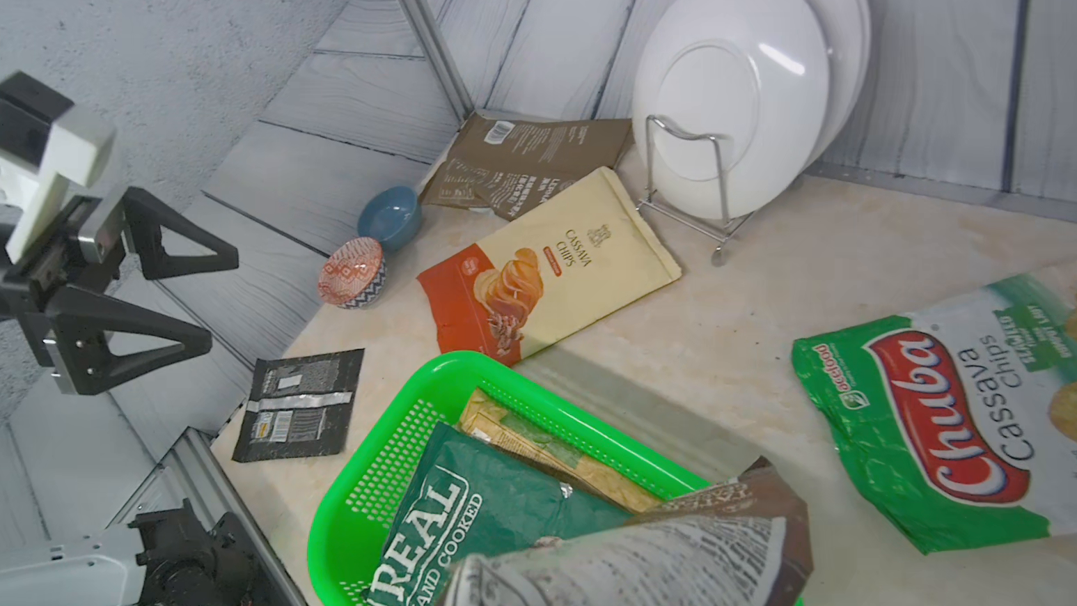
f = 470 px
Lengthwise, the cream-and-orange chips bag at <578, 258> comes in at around 28.5 centimetres.
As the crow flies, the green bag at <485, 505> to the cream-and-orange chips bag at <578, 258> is 30.4 centimetres.
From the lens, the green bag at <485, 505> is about 42.0 centimetres away.
